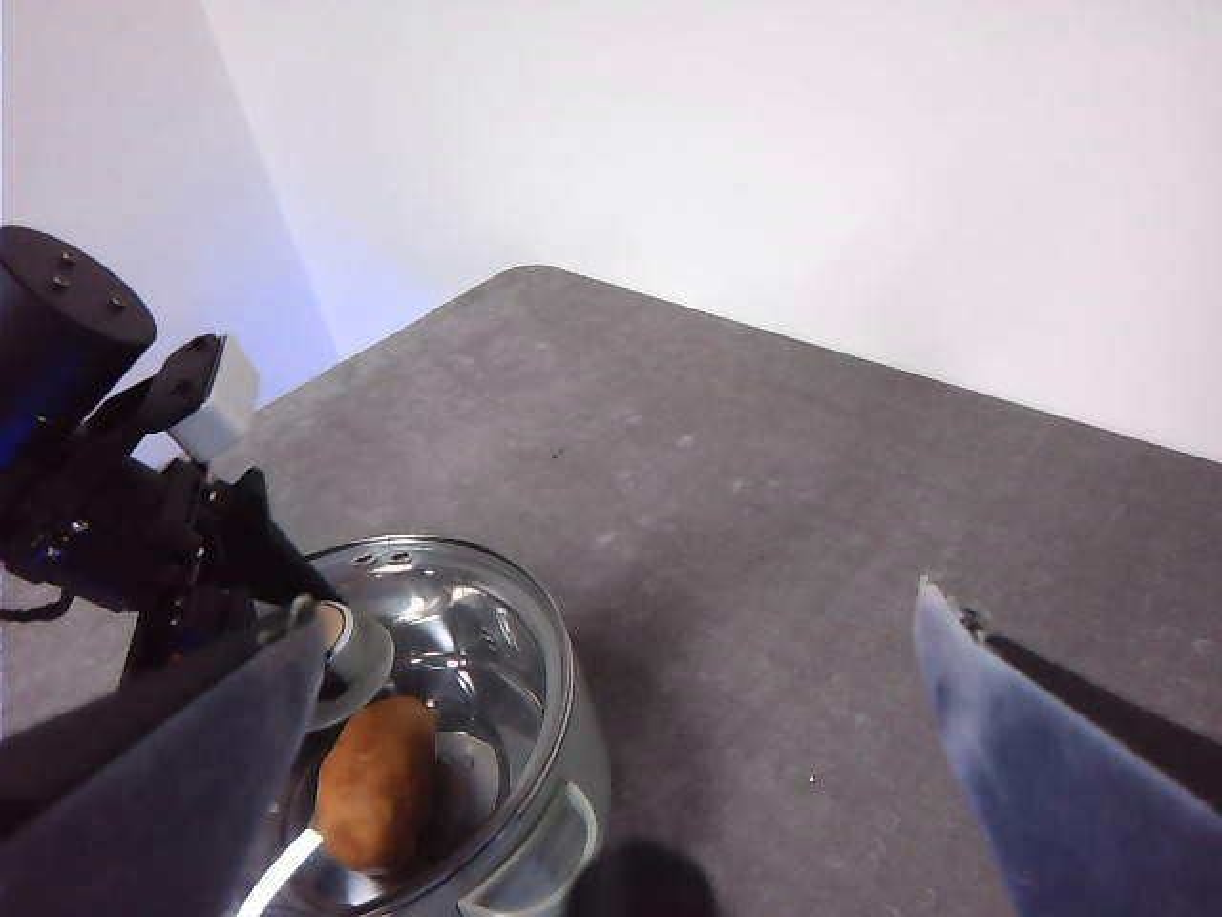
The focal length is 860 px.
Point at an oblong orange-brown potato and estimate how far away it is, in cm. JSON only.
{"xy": [373, 784], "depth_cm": 44.2}
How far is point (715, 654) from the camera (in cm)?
60.4
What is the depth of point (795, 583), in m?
0.645
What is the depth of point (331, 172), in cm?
135.8
